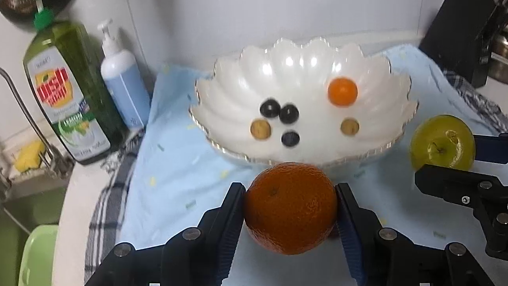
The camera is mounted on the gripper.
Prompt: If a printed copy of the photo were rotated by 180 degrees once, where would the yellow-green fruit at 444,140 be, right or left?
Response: Left.

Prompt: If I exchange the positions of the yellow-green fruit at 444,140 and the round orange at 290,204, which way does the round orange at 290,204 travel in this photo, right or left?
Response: Right.

